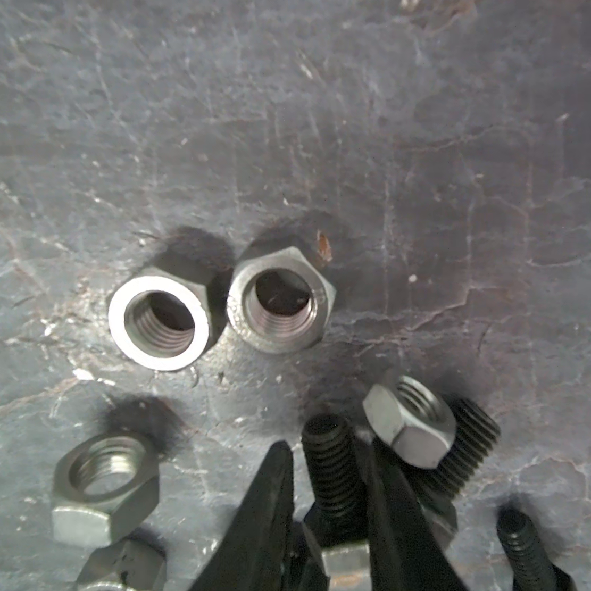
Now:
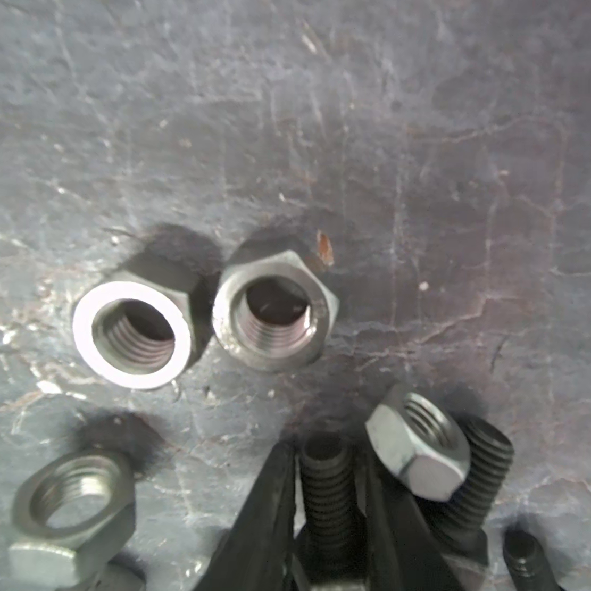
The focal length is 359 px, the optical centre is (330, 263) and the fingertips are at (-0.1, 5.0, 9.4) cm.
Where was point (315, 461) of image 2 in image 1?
[315, 436]
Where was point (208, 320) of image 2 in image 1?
[223, 309]
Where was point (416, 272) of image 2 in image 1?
[405, 265]
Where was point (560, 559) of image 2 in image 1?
[553, 539]
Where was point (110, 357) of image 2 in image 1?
[138, 342]
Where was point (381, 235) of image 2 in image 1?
[373, 233]
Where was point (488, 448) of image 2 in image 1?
[476, 425]
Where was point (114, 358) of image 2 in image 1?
[142, 343]
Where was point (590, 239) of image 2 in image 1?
[561, 233]
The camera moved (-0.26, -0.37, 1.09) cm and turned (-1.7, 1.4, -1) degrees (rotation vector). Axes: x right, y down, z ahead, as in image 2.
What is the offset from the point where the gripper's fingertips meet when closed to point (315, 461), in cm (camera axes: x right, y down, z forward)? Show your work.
Same point in image 1: (315, 436)
Lens distortion: small
Without the rotation = (315, 436) rotated by (1.7, -1.4, 1) degrees = (304, 423)
Disparity in y = 423 - 461 = -38 px
Pixels from centre = 423 - 263 = 160 px
Depth = (focal length * move down - pixels from centre * move ahead) / disparity = (359 * (-0.37) - 160 * 1.09) / (-38) = (-132.83 - 174.4) / (-38) = -307.23 / (-38) = 8.1 cm
Right of the camera: about -0.3 cm
Down from the camera: about 4.2 cm
Offset = (right, down, depth) - fingertips = (-0.3, 4.2, 8.1) - (-0.1, 5.0, 9.4) = (-0.2, -0.8, -1.3) cm
Is that point where the fingertips would close? maybe
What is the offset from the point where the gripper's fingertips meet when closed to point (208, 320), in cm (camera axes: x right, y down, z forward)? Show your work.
Same point in image 1: (223, 309)
Lens distortion: small
Without the rotation = (223, 309) rotated by (1.7, -1.4, 1) degrees = (213, 297)
Disparity in y = 297 - 320 = -23 px
Pixels from centre = 297 - 263 = 34 px
Depth = (focal length * move down - pixels from centre * move ahead) / disparity = (359 * (-0.37) - 34 * 1.09) / (-23) = (-132.83 - 37.06) / (-23) = -169.89 / (-23) = 7.4 cm
Right of the camera = (x - centre x) * depth / focal length = (208 - 330) * 7.4 / 359 = -2.5 cm
Down from the camera = (y - centre y) * depth / focal length = (320 - 263) * 7.4 / 359 = 1.2 cm
Offset = (right, down, depth) - fingertips = (-2.5, 1.2, 7.4) - (-0.1, 5.0, 9.4) = (-2.4, -3.8, -2.0) cm
Is that point where the fingertips would close? no
